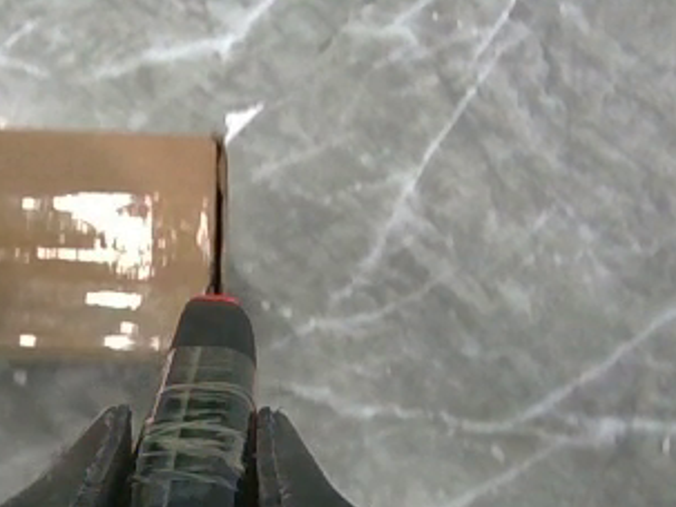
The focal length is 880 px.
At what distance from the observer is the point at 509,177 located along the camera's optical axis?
0.45 meters

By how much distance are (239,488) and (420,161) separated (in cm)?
33.4

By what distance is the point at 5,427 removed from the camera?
39.1 centimetres

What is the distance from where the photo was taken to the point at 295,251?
427mm

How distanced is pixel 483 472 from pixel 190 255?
0.24 metres

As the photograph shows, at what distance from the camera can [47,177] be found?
231 millimetres

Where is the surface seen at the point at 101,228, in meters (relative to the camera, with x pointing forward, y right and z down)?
(0.231, -0.063, -0.007)

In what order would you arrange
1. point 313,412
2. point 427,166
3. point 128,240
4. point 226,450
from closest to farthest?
point 226,450
point 128,240
point 313,412
point 427,166

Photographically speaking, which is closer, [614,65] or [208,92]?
[208,92]

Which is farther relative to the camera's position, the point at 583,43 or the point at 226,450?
the point at 583,43

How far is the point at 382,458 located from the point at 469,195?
0.445 ft

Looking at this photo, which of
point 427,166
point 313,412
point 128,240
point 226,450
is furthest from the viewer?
point 427,166

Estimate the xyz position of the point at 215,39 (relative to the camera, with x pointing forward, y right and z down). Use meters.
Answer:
(0.436, -0.061, -0.105)

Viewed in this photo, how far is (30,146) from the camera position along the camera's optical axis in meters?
0.23

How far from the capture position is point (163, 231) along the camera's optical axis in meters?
0.23

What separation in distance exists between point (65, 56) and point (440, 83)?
0.18 m

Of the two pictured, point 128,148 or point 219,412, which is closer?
point 219,412

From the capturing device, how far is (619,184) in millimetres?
460

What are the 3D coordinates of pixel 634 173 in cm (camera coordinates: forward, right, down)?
(46.3, 14.6, -3.9)

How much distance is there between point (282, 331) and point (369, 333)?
0.138 ft

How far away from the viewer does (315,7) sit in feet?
1.47

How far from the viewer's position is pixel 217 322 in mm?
177

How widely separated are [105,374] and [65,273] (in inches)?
7.35
